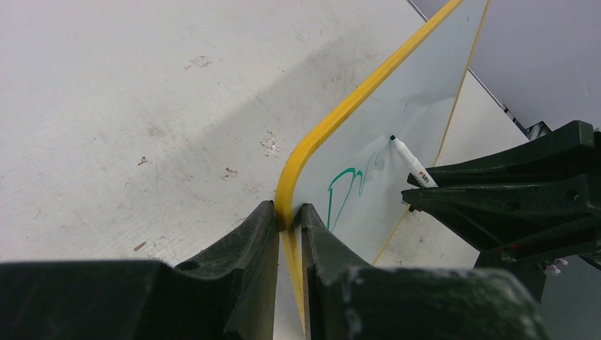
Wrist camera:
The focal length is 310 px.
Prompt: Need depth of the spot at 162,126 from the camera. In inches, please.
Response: 14.0in

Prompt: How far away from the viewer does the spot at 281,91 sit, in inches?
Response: 17.5in

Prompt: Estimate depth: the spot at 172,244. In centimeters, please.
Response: 31.7cm

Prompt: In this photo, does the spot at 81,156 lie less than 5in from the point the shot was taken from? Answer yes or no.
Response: No

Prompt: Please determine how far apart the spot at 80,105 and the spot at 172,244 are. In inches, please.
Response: 7.1in

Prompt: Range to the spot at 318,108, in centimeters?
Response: 46.3cm

